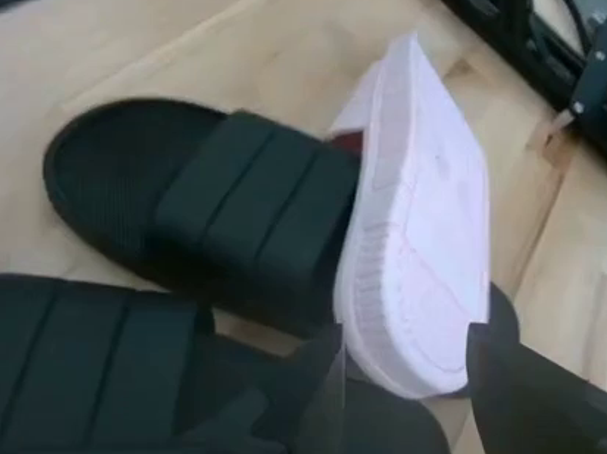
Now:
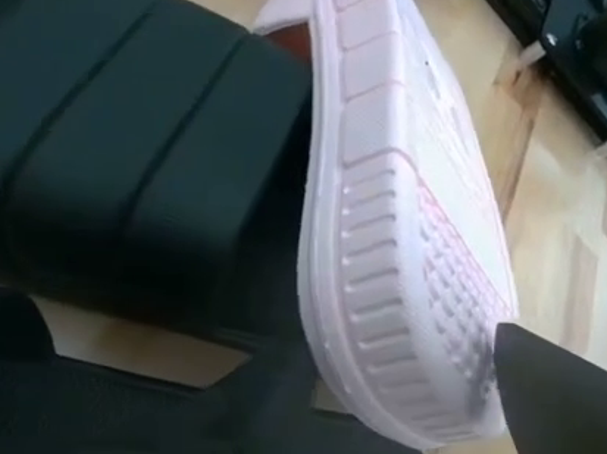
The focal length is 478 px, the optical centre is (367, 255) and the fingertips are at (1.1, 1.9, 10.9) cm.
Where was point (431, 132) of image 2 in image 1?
[428, 208]
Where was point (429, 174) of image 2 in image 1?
[416, 239]
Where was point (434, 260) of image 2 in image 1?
[411, 296]
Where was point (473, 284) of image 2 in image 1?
[446, 308]
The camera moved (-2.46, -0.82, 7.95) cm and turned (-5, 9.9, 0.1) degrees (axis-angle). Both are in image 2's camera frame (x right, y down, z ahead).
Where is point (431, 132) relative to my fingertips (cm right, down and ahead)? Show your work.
Same point in image 1: (428, 208)
Lens distortion: small
With the camera's turn undone = (428, 208) rotated by (5, -9.9, -0.1) degrees = (345, 166)
Disparity in x = 345 − 431 = -86 px
Pixels from centre = 345 − 367 = -22 px
Depth = (focal length × move right − pixels from centre × move ahead) ÷ disparity = (478 × (-2.46) − (-22) × 7.95) ÷ (-86) = (-1175.88 − (-174.9)) ÷ (-86) = -1000.98 ÷ (-86) = 11.6 cm
Right of the camera = (x − centre x) × depth ÷ focal length = (431 − 367) × 11.6 ÷ 478 = 1.6 cm
Down from the camera = (y − centre y) × depth ÷ focal length = (132 − 255) × 11.6 ÷ 478 = -3.0 cm
Offset = (right, down, depth) − fingertips = (1.6, -3.0, 11.6) − (1.1, 1.9, 10.9) = (0.5, -4.9, 0.7) cm
Is that point where the fingertips would close? no
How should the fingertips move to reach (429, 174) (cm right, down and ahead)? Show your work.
Same point in image 1: (416, 239)
Lens distortion: small
With the camera's turn undone = (416, 239) rotated by (5, -9.9, -0.1) degrees = (333, 197)
Disparity in x = 333 − 429 = -96 px
Pixels from centre = 333 − 367 = -34 px
Depth = (focal length × move right − pixels from centre × move ahead) ÷ disparity = (478 × (-2.46) − (-34) × 7.95) ÷ (-96) = (-1175.88 − (-270.3)) ÷ (-96) = -905.58 ÷ (-96) = 9.4 cm
Right of the camera = (x − centre x) × depth ÷ focal length = (429 − 367) × 9.4 ÷ 478 = 1.2 cm
Down from the camera = (y − centre y) × depth ÷ focal length = (174 − 255) × 9.4 ÷ 478 = -1.6 cm
Offset = (right, down, depth) − fingertips = (1.2, -1.6, 9.4) − (1.1, 1.9, 10.9) = (0.1, -3.5, -1.5) cm
Is that point where the fingertips would close? no
